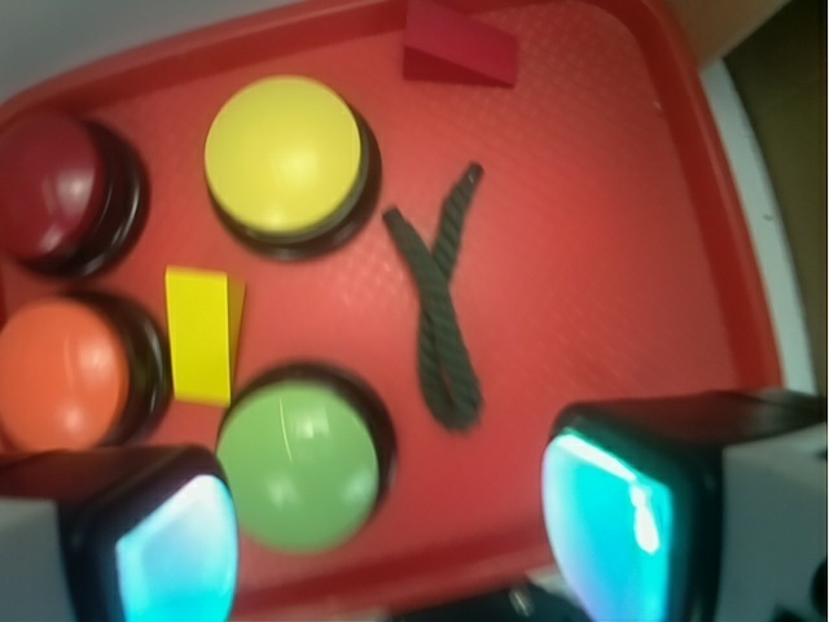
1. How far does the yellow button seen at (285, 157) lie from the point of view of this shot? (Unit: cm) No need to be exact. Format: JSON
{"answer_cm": 19}
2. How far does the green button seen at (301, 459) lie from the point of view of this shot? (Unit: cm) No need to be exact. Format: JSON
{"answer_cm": 18}
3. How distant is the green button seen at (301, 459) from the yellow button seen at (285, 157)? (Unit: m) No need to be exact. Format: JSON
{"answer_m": 0.13}
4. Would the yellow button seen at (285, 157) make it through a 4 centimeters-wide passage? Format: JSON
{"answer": false}
